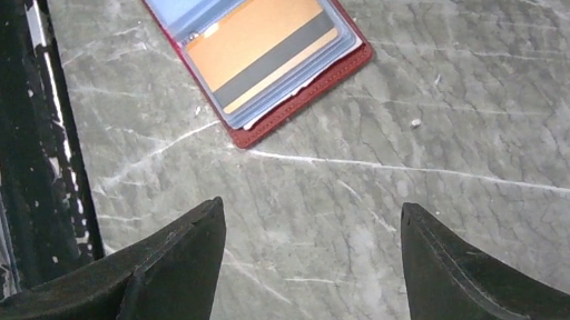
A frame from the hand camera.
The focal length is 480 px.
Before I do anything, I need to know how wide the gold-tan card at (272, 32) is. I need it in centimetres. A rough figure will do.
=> Something like 5 cm.
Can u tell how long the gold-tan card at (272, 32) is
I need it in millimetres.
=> It's 85 mm long.
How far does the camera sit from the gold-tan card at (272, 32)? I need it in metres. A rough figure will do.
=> Somewhere near 0.30 m.
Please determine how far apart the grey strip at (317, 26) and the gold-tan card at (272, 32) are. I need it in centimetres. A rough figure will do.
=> I get 3 cm.
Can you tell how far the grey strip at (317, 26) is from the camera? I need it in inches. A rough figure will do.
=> 11 in, roughly.
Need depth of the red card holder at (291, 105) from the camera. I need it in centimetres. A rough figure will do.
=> It's roughly 30 cm from the lens.
